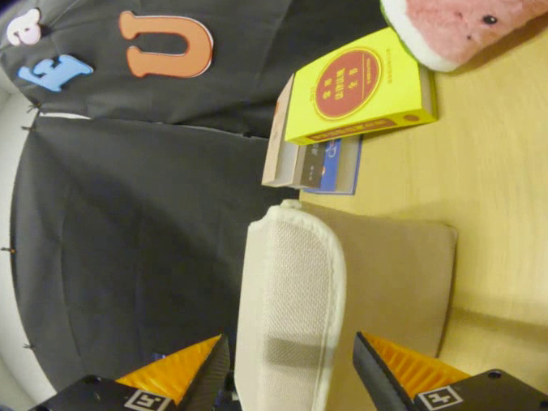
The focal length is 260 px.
Prompt: how far away is the spot at pixel (190, 143) from the camera in this shot
No need to be exact.
Response: 98 cm

Prompt: how far away is the spot at pixel (255, 78) from the camera in this shot
No need to be exact.
Response: 67 cm

Prompt: how far away is the spot at pixel (224, 293) from the camera in this shot
No need to be exact.
Response: 100 cm

Prompt: how far away is the spot at pixel (129, 76) from the camera in this shot
No need to be exact.
Response: 70 cm

Prompt: how far away is the spot at pixel (489, 199) from the camera in this shot
No need to be exact.
Response: 17 cm

Prompt: how far away is the spot at pixel (380, 161) from the camera in this shot
No need to be exact.
Response: 35 cm

